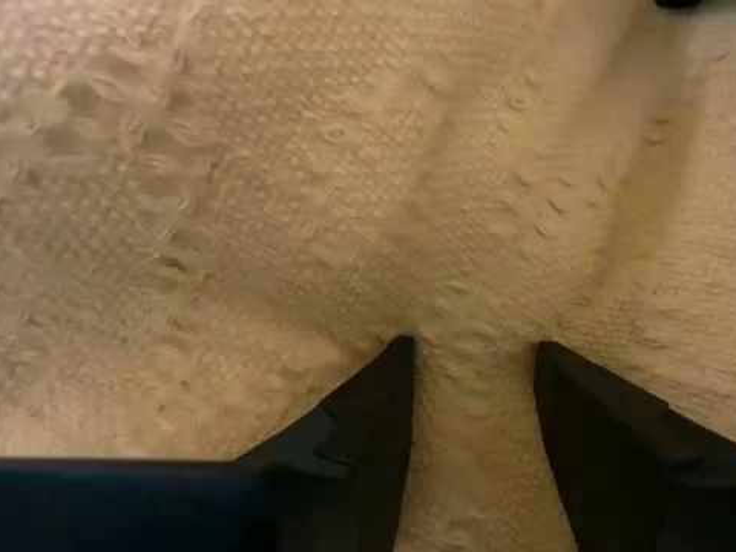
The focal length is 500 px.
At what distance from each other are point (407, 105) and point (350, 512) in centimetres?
9.7

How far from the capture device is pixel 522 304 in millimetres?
117

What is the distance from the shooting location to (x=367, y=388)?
0.080 metres

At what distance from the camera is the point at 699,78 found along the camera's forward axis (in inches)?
5.01

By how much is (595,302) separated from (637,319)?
10mm

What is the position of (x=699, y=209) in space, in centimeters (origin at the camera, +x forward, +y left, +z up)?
(12.2, -8.7, 1.8)

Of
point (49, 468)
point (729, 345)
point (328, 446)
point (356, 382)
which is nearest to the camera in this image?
point (49, 468)

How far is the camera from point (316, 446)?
0.063 m

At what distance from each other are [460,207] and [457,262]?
0.046 ft

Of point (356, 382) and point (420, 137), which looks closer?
point (356, 382)

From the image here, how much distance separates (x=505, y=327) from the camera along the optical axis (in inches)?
4.57

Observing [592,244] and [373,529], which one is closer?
[373,529]

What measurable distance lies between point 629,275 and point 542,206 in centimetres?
2.8

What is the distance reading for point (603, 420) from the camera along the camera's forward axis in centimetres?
6.8

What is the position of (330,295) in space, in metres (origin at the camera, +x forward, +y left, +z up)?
(0.121, 0.009, -0.005)

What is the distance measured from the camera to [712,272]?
4.58 inches

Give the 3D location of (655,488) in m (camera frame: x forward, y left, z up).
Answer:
(0.055, -0.034, -0.025)

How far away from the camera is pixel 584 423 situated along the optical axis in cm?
7.4

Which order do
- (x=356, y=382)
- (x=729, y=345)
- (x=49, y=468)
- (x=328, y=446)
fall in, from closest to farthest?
(x=49, y=468) → (x=328, y=446) → (x=356, y=382) → (x=729, y=345)

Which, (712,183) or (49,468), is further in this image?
(712,183)

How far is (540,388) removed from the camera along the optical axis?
0.095m

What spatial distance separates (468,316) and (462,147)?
0.043 meters
